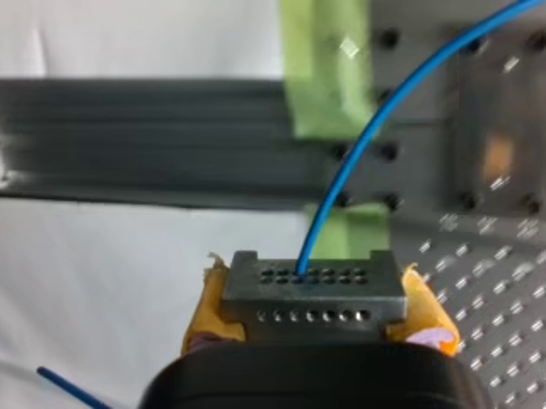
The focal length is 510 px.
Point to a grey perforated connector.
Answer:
[311,287]

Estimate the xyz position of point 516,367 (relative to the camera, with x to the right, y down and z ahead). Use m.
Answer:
(0.138, 0.092, 0.282)

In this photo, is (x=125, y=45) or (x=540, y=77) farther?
(x=125, y=45)

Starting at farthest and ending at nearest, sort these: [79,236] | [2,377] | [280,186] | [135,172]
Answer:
[2,377]
[79,236]
[135,172]
[280,186]

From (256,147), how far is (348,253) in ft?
0.291

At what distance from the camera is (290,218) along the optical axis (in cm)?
32.1

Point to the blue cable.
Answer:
(367, 135)

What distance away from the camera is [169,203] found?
1.217 ft

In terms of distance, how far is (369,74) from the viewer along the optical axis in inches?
10.90

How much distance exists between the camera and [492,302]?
0.280 metres

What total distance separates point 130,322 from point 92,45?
20.8 centimetres

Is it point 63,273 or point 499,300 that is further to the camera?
point 63,273

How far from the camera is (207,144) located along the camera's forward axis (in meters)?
0.344

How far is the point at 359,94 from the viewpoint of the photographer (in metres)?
0.280

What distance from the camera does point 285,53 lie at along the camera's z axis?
0.948 feet

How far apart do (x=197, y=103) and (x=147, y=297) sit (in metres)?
0.154

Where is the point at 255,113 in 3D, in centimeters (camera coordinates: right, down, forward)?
(-1.1, -5.7, 32.3)

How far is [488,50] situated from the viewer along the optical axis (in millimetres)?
246

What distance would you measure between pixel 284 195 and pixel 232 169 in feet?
0.131
